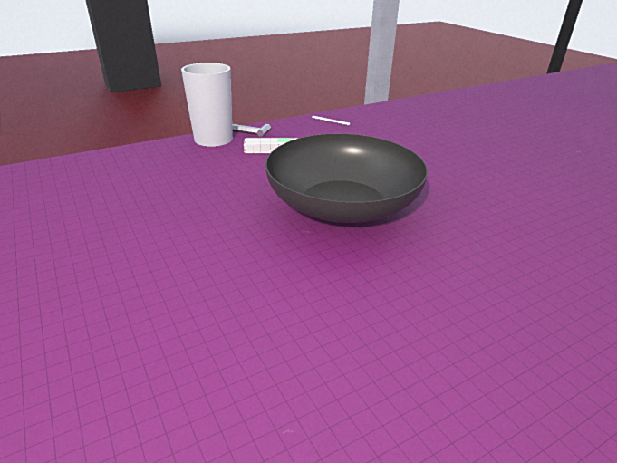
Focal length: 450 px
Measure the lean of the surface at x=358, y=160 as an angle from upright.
Roughly 47°.
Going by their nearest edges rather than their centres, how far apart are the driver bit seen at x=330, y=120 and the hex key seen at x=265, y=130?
Roughly 74mm.
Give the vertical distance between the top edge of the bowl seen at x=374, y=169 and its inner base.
Roughly 38mm.
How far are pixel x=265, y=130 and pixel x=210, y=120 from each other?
Roughly 78mm.
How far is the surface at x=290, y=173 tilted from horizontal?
Roughly 39°.
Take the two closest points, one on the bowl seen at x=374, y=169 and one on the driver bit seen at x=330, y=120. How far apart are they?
Roughly 149mm.
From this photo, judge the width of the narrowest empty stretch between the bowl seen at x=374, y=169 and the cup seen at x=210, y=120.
Roughly 123mm.
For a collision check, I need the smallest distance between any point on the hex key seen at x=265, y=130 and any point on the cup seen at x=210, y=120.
Roughly 6mm.
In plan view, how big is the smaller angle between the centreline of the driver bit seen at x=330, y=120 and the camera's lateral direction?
Roughly 28°.
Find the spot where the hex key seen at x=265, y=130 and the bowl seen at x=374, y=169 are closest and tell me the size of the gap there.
Roughly 125mm.
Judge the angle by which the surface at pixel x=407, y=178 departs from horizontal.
Roughly 46°.
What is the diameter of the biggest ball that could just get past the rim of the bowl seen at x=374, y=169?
Roughly 144mm.
